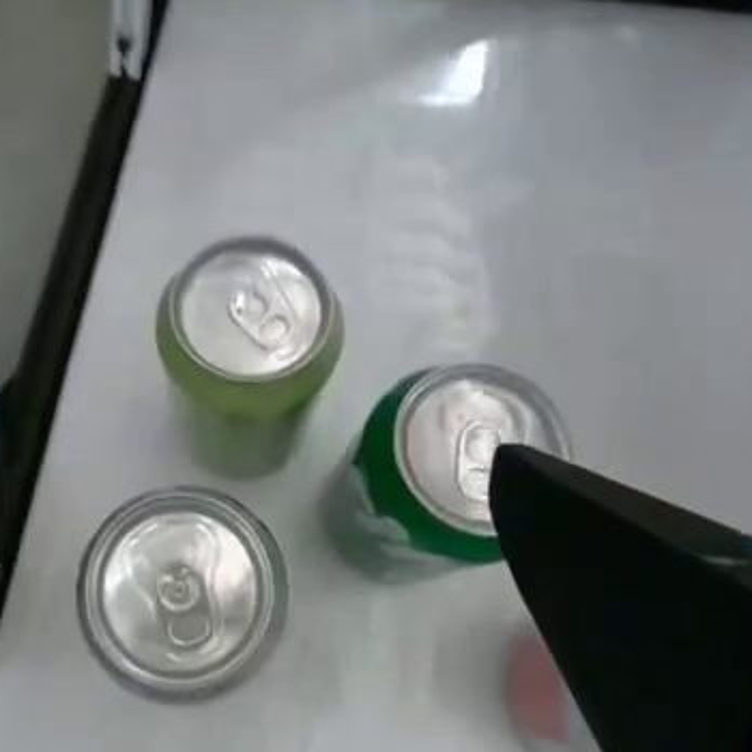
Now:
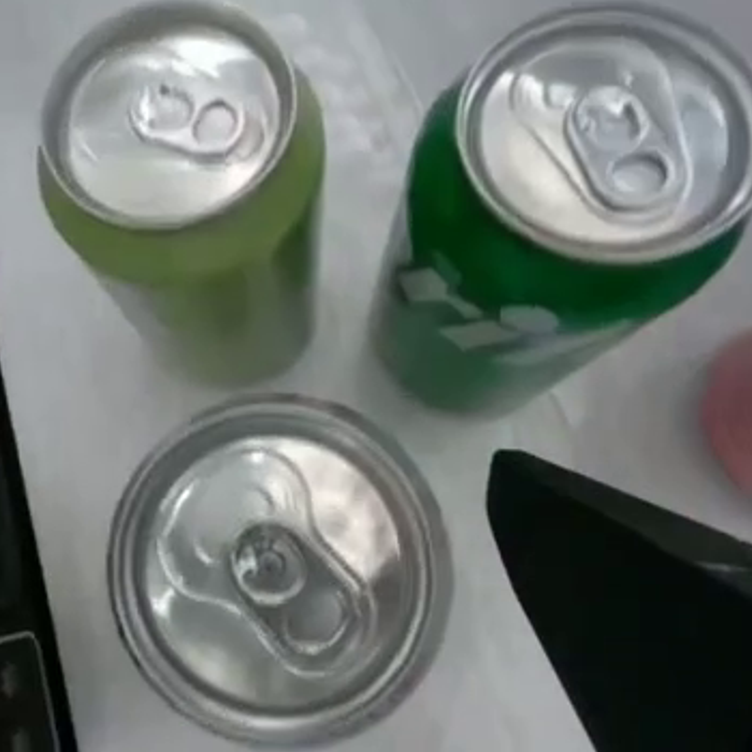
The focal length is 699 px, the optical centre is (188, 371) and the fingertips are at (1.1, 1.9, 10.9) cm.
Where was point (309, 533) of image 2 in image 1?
[208, 581]
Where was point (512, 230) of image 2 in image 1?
[402, 478]
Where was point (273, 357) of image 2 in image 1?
[251, 469]
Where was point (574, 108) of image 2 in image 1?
[469, 426]
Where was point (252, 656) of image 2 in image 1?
[146, 632]
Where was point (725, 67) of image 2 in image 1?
[559, 436]
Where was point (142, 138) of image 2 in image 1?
[230, 315]
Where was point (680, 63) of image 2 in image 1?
[538, 426]
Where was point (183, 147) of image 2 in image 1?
[250, 333]
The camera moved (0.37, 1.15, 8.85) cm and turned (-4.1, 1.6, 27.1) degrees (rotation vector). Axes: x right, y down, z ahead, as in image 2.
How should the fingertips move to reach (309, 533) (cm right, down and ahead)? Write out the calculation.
Same point in image 1: (208, 581)
Lens distortion: small
Corrected for the turn = (208, 581) rotated by (4.1, -1.6, -27.1) degrees = (269, 502)
Shift in x = 269 - 309 = -40 px
Pixels from centre = 269 - 188 = 81 px
Depth = (focal length * move right - pixels from centre * move ahead) / shift = (699 * 0.37 - 81 * 8.85) / (-40) = (258.63 - 716.85) / (-40) = -458.22 / (-40) = 11.5 cm
Right of the camera = (x - centre x) * depth / focal length = (309 - 188) * 11.5 / 699 = 2.0 cm
Down from the camera = (y - centre y) * depth / focal length = (533 - 371) * 11.5 / 699 = 2.7 cm
Offset = (right, down, depth) - fingertips = (2.0, 2.7, 11.5) - (1.1, 1.9, 10.9) = (0.9, 0.8, 0.6) cm
Is that point where the fingertips would close? yes
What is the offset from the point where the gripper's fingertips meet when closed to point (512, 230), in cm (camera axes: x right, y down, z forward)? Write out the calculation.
Same point in image 1: (402, 478)
Lens distortion: small
Corrected for the turn = (402, 478) rotated by (4.1, -1.6, -27.1) degrees = (394, 325)
Shift in x = 394 - 512 = -118 px
Pixels from centre = 394 - 188 = 206 px
Depth = (focal length * move right - pixels from centre * move ahead) / shift = (699 * 0.37 - 206 * 8.85) / (-118) = (258.63 - 1823.1) / (-118) = -1564.47 / (-118) = 13.3 cm
Right of the camera = (x - centre x) * depth / focal length = (512 - 188) * 13.3 / 699 = 6.2 cm
Down from the camera = (y - centre y) * depth / focal length = (230 - 371) * 13.3 / 699 = -2.7 cm
Offset = (right, down, depth) - fingertips = (6.2, -2.7, 13.3) - (1.1, 1.9, 10.9) = (5.1, -4.6, 2.4) cm
Is that point where the fingertips would close? no
